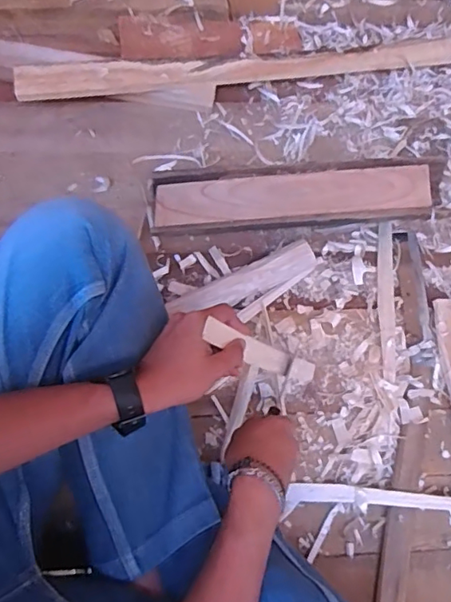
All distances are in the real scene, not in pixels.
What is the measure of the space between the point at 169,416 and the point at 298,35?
2.257 ft

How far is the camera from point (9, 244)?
0.52 metres

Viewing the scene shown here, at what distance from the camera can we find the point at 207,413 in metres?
0.70

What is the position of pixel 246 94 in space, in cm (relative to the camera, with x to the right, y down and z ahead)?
(3.5, -32.7, 87.2)

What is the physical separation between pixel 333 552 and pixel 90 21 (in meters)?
0.88

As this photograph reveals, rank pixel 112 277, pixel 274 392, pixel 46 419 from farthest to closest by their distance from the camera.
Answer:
1. pixel 274 392
2. pixel 112 277
3. pixel 46 419

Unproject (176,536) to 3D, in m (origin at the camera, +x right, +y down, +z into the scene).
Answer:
(-0.048, 0.239, 0.538)

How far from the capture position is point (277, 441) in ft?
1.75

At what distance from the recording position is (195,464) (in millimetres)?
565

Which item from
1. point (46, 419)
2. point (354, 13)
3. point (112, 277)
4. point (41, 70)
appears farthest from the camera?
point (354, 13)

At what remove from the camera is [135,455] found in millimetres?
536

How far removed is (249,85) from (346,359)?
464mm

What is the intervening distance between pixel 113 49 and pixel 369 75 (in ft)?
1.36

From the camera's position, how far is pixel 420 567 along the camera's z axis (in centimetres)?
63.2

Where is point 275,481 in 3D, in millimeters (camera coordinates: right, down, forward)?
(47, 168, 491)

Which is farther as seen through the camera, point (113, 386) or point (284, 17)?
point (284, 17)

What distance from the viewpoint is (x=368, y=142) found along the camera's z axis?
0.84 meters

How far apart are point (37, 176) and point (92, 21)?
0.29 m

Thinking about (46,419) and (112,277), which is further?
(112,277)

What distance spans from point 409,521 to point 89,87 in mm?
743

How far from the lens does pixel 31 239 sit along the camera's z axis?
512 millimetres

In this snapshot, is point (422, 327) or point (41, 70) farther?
point (41, 70)

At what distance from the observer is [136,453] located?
1.760ft
